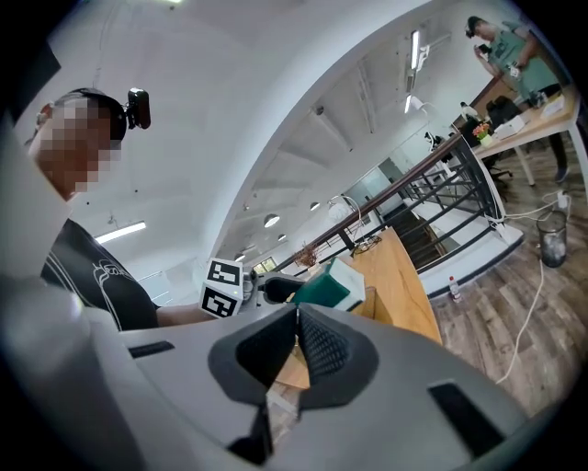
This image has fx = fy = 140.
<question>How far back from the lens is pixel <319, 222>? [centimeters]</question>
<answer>About 854.1 centimeters from the camera.</answer>
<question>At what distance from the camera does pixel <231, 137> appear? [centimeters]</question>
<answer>It's about 179.2 centimeters away.</answer>
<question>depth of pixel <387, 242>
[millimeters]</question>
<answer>Its depth is about 707 millimeters.</answer>
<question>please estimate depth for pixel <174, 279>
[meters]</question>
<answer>Its depth is about 2.731 meters.</answer>
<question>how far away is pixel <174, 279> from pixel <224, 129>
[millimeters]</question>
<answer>I get 3549 millimeters.</answer>
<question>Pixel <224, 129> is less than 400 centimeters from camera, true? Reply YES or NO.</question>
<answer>YES</answer>
